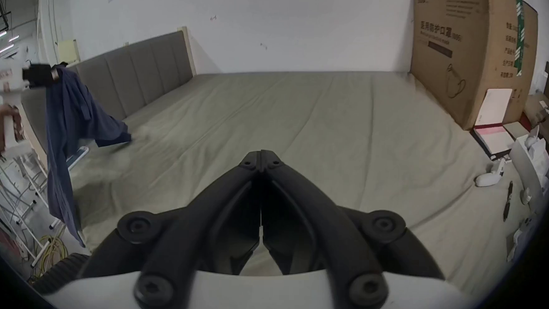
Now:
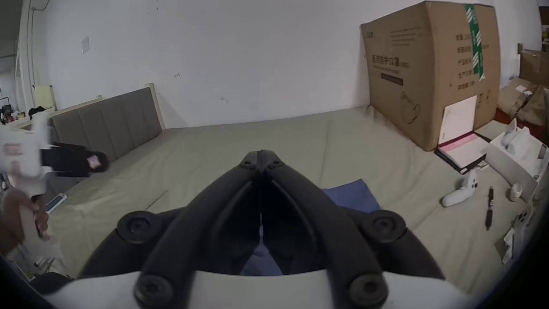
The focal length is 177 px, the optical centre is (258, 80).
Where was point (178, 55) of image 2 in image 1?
out of view
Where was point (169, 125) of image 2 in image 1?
[201, 71]
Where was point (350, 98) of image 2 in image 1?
[392, 61]
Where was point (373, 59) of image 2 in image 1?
[421, 26]
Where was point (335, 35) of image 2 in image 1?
out of view
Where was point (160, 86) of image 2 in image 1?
[193, 30]
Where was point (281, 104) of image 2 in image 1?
[322, 56]
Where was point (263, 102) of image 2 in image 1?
[305, 51]
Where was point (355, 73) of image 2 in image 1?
[401, 36]
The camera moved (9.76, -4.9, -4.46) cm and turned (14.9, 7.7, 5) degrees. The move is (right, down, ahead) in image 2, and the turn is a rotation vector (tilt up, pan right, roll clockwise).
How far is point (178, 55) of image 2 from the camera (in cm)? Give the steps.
In image 1: out of view, so can't triangulate
Depth ≈ 116.4 cm
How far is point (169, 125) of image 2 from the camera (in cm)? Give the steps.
In image 1: (201, 71)
Lens distortion: too large to triangulate
Depth ≈ 127.1 cm
